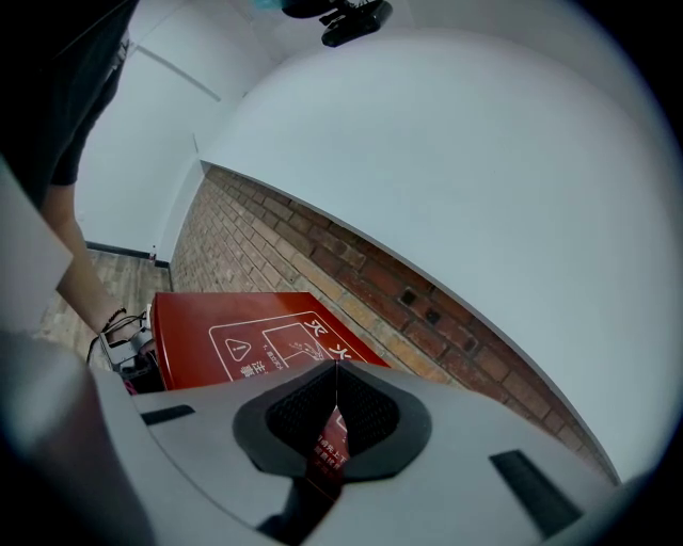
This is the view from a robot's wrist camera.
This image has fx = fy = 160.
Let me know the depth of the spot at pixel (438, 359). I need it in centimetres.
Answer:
34.4
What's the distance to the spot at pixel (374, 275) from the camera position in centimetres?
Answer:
44.2
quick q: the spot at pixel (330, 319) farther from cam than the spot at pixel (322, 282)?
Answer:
No.
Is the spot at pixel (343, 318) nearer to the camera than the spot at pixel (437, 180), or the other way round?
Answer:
spot at pixel (437, 180)
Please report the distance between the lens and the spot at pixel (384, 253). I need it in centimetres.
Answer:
43.5
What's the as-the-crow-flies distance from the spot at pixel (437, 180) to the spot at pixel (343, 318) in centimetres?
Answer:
41.3
